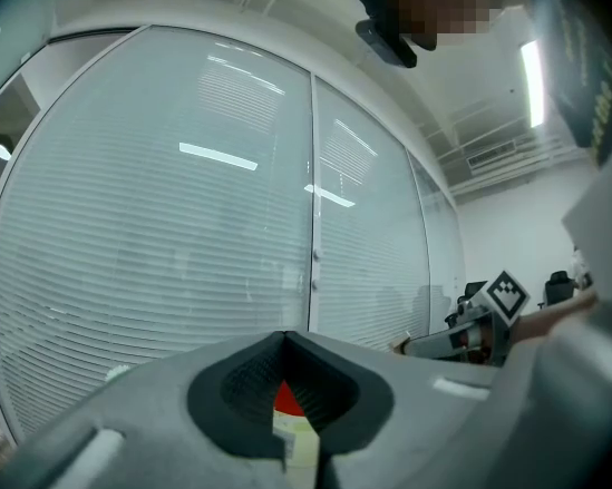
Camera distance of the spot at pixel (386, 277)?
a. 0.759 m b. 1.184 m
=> a.
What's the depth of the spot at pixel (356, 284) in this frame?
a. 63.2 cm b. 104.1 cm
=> a.
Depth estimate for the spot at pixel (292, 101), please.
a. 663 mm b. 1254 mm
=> a.
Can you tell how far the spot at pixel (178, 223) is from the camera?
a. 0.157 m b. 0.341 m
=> b.
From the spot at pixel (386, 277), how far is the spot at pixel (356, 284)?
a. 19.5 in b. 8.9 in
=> b.
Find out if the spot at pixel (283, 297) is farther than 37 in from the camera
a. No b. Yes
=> a.
